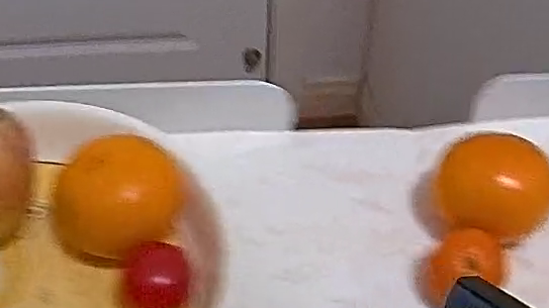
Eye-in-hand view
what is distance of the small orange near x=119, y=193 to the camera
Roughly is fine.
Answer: about 318 mm
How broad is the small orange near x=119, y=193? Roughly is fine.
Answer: about 60 mm
